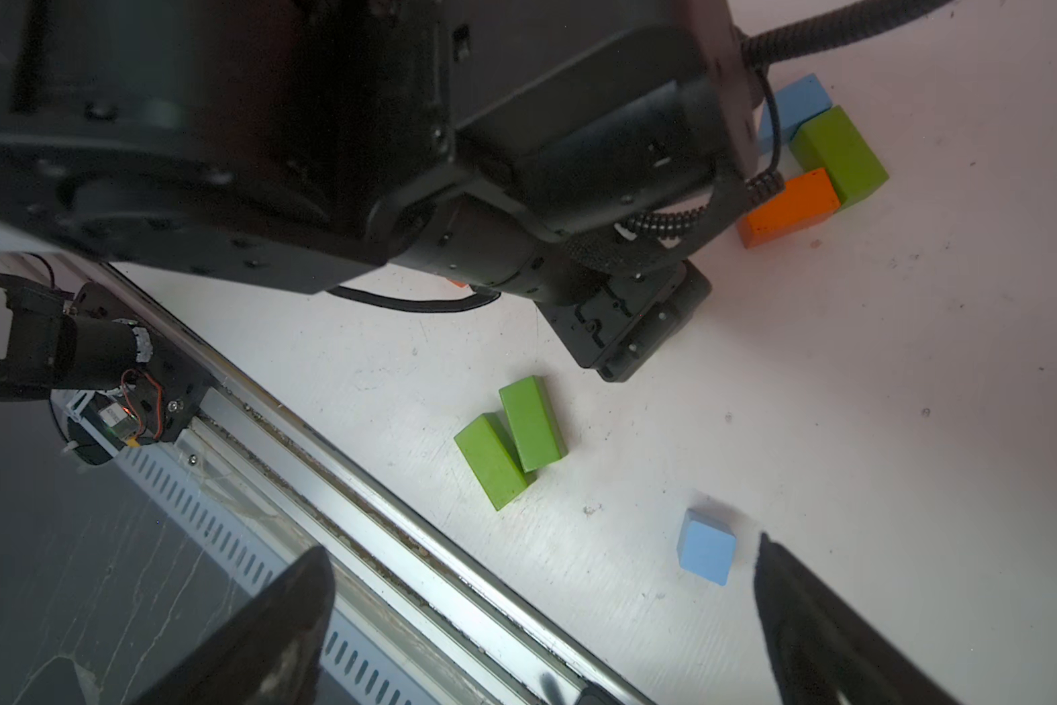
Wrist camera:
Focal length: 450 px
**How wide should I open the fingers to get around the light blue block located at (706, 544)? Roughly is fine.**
4 centimetres

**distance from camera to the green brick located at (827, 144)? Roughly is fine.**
32 centimetres

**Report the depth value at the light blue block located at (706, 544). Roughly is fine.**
30 centimetres

